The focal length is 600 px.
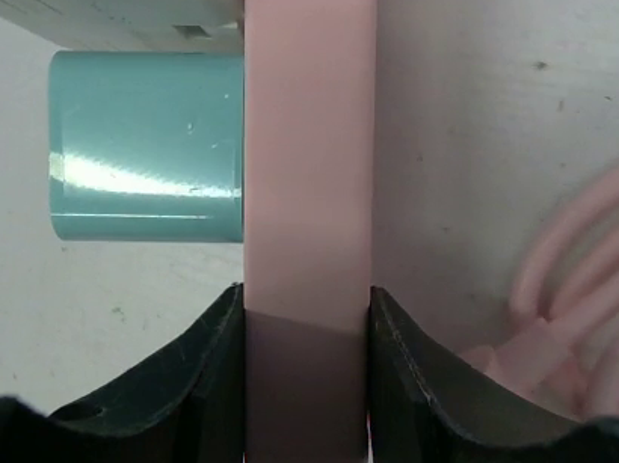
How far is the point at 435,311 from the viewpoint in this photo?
16.6cm

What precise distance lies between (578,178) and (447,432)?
4.25 inches

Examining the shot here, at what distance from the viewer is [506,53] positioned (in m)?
0.150

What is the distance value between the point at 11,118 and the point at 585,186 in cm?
20.2

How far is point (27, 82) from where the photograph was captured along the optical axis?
0.220 m

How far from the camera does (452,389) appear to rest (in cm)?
8.3

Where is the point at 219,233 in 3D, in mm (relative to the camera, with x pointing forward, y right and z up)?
(130, -20, 0)

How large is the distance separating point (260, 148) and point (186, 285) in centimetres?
9.3

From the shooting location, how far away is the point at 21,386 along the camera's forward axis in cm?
24.2

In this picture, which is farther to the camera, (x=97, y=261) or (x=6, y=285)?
(x=6, y=285)

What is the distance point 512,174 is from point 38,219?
0.173 meters

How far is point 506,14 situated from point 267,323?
0.097 metres

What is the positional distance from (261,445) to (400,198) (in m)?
0.076

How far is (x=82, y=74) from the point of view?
5.06 inches

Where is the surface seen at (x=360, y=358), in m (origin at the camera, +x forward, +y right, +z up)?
(0.126, 0.011, -0.027)

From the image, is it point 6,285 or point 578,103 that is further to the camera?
point 6,285

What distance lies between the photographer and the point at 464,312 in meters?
0.163

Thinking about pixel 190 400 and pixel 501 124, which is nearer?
pixel 190 400

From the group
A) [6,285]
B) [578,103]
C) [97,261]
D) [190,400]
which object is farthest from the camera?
[6,285]

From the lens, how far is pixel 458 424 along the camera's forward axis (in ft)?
0.210

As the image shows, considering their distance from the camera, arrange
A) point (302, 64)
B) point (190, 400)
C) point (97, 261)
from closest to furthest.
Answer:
1. point (190, 400)
2. point (302, 64)
3. point (97, 261)

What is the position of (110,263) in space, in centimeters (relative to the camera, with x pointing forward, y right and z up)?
(21.4, -7.1, -1.1)

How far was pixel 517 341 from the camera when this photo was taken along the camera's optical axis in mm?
153
